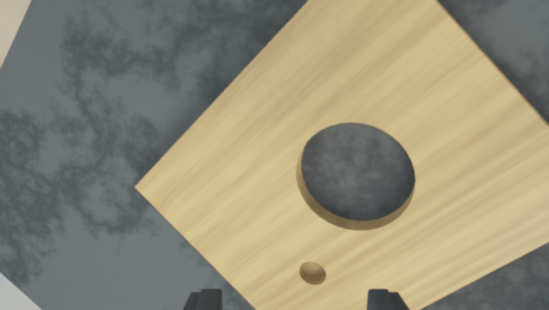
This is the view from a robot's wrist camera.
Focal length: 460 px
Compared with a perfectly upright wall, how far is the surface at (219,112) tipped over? roughly 90°
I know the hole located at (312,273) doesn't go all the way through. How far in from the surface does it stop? roughly 6 mm
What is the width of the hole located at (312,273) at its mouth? roughly 14 mm
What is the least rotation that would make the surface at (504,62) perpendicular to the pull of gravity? roughly 0°
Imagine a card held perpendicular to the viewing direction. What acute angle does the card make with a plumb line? roughly 61°
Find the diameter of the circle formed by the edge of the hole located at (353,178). roughly 53 mm
